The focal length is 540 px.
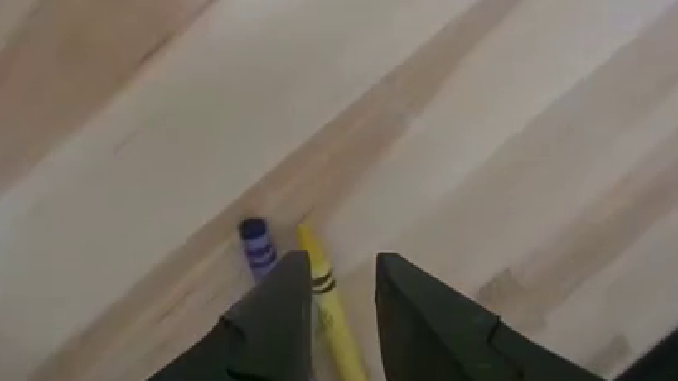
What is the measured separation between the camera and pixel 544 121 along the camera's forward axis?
182mm

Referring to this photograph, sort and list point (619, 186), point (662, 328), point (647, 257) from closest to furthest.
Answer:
point (619, 186) → point (647, 257) → point (662, 328)

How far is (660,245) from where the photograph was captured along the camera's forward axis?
0.742 feet

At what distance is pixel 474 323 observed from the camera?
3.00 inches

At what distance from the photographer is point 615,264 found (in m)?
0.22

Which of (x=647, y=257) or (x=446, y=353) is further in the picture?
(x=647, y=257)

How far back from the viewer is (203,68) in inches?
5.35

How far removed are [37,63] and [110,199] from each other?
39mm

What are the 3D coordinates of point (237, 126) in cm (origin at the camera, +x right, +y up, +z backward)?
(-2.8, 1.7, -14.5)

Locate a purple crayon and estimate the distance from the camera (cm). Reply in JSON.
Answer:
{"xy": [261, 247], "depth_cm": 15.4}

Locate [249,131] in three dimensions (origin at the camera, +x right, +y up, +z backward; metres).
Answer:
(-0.025, 0.016, -0.147)

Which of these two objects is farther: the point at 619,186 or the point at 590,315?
the point at 590,315

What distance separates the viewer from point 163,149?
0.14 m

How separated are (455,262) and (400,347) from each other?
0.11m

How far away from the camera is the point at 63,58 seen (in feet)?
0.40

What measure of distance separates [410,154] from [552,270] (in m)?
0.08

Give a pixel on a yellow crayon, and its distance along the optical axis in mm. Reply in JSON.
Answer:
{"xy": [334, 327], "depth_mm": 177}

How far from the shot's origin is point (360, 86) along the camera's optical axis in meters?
0.15

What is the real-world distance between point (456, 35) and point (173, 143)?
8.7cm
